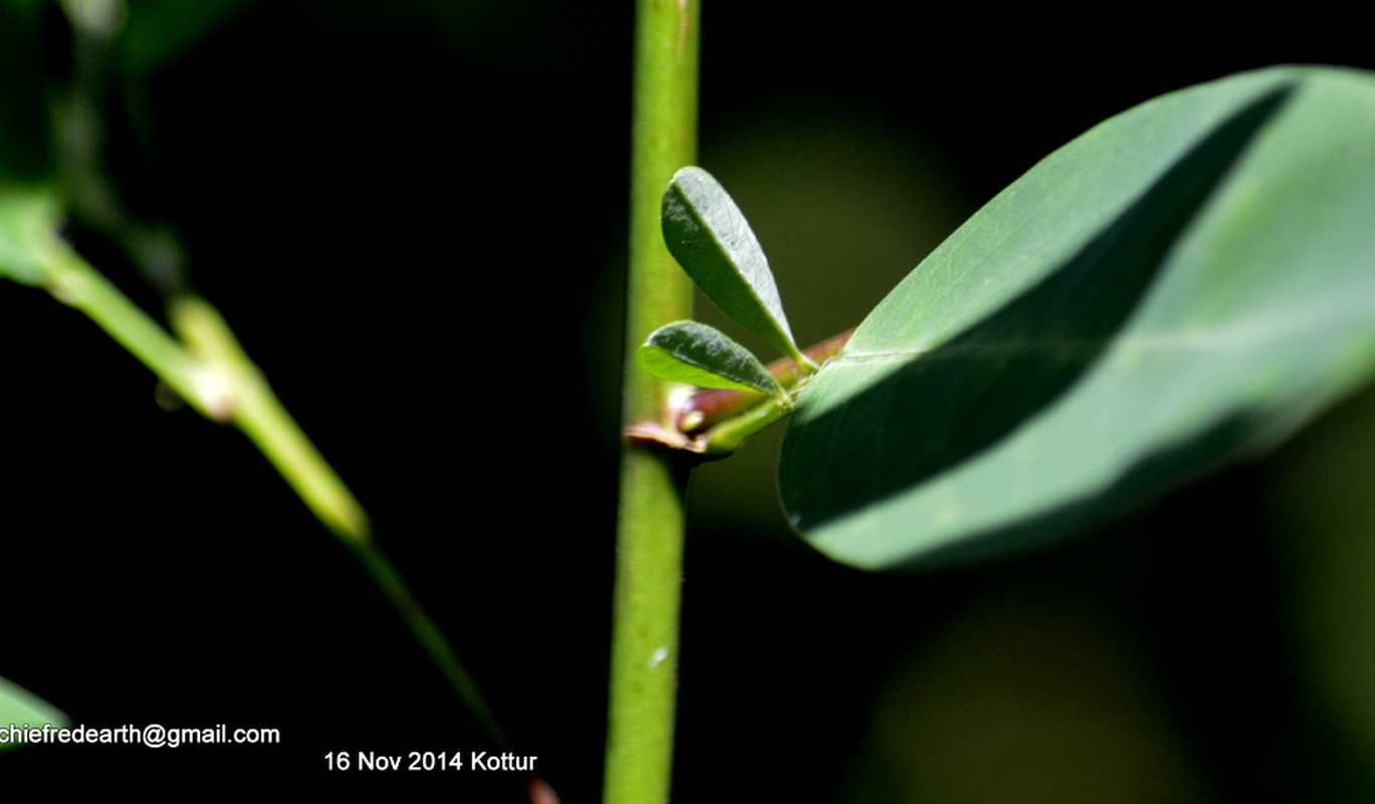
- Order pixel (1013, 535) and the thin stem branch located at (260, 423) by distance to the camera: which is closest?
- Pixel (1013, 535), by the look of it.
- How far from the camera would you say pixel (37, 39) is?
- I'd estimate 6.3 centimeters.
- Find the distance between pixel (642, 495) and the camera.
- Roughly 4.6 centimeters from the viewpoint.
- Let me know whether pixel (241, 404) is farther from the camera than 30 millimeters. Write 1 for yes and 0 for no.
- 1
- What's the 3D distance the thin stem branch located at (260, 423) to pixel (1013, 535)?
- Somewhere around 4.4 centimeters.
